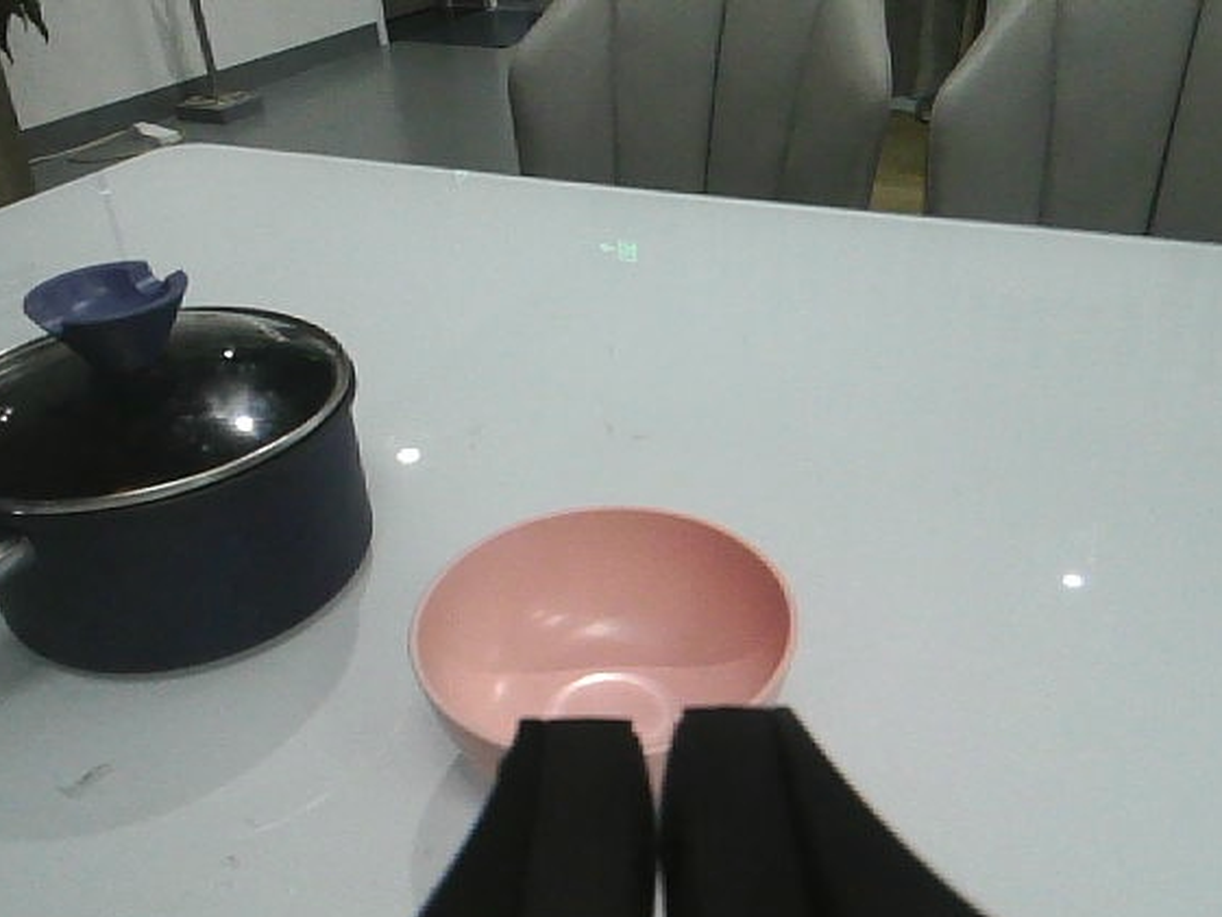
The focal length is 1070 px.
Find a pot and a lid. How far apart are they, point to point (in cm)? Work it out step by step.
Pot: at (155, 499), depth ≈ 39.0 cm
Lid: at (44, 430), depth ≈ 42.6 cm
Gap in the image plane ≈ 6.5 cm
Depth gap = 42.6 - 39.0 = 3.6 cm
Straight-line distance = √(gap in the image plane² + depth gap²) = √(6.5² + 3.6²) = 7.4 cm
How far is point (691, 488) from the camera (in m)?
0.55
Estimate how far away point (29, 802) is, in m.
0.39
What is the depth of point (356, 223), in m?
0.90
